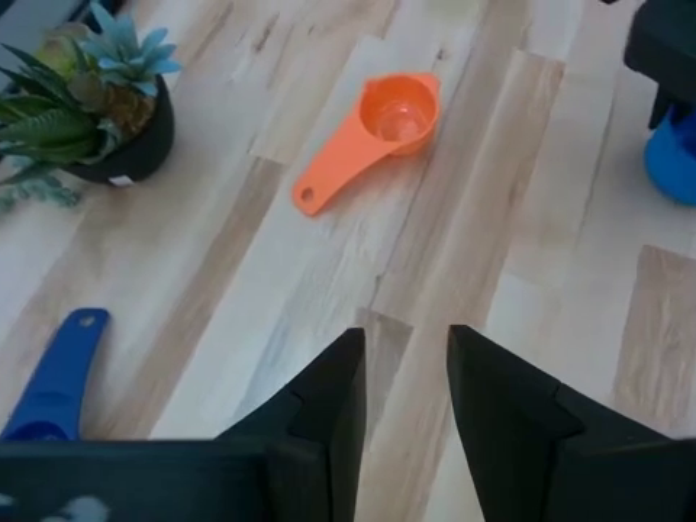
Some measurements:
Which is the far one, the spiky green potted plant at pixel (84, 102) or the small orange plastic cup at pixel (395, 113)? the small orange plastic cup
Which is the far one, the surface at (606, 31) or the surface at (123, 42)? the surface at (606, 31)
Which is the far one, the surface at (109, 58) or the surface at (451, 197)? the surface at (451, 197)
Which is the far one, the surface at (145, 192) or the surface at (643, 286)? the surface at (145, 192)
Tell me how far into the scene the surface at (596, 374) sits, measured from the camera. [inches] roughly 11.7 in
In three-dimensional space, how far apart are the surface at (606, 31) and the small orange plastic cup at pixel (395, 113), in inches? roughly 8.4 in
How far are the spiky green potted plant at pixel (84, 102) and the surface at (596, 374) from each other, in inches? roughly 14.1 in
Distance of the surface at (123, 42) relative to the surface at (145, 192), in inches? roughly 4.4 in
